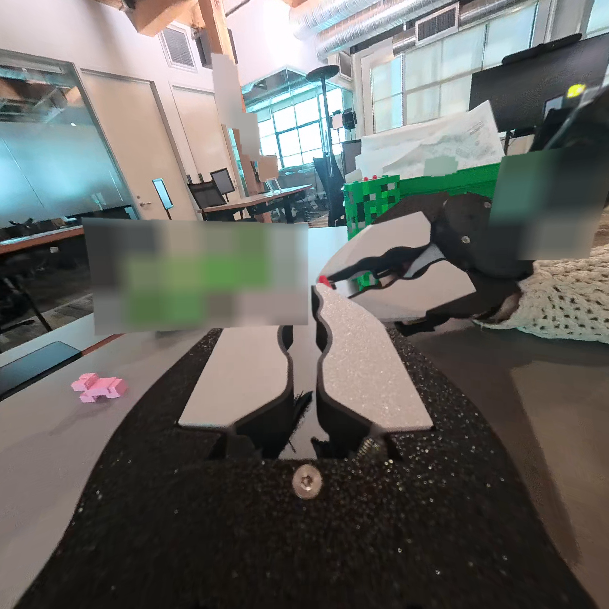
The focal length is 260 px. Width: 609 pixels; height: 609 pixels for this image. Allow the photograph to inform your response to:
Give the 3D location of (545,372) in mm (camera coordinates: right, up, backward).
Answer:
(186, -53, -197)

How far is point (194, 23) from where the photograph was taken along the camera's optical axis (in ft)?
12.964

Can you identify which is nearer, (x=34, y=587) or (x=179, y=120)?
(x=34, y=587)

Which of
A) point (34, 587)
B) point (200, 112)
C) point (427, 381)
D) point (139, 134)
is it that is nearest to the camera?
point (34, 587)

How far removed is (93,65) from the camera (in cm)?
304.3

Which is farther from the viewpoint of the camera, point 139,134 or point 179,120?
point 179,120

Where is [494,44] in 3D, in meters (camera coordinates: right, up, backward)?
(3.335, 4.553, -4.481)

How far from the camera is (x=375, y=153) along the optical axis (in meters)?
0.538

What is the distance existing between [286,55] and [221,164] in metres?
1.935

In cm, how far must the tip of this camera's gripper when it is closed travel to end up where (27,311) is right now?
225.9

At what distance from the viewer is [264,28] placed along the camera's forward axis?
3.779 metres

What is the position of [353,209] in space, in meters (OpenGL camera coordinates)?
(0.064, 0.125, -0.338)

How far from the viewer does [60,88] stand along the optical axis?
289.8 cm

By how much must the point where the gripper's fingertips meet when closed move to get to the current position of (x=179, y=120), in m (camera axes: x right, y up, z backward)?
(-1.946, 2.848, -3.828)

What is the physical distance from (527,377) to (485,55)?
702.8 centimetres

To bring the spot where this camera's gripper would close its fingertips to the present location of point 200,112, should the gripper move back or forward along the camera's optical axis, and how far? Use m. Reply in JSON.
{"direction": "forward", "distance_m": 4.130}

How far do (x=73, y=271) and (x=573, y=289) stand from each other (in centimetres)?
453.2

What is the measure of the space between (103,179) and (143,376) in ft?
13.745

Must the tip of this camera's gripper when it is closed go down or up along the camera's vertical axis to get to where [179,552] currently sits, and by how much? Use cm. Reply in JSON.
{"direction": "down", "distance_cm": 4.9}

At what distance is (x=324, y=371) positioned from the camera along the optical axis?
0.256 ft

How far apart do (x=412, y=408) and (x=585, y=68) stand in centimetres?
562.2

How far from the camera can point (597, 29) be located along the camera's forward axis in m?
3.806

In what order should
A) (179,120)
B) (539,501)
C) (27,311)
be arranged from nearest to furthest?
(539,501) → (27,311) → (179,120)

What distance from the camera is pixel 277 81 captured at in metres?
4.577

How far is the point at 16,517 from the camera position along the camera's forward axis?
0.169 metres

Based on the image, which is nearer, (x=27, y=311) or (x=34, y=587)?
(x=34, y=587)

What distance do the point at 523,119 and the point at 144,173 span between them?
5.509 meters
